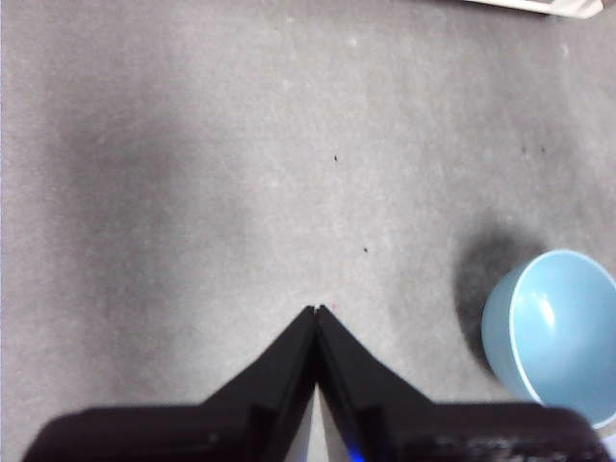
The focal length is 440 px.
depth of the bowl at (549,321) ... 14.4 in
the bowl L-R distance from jaws ... 7.6 in right
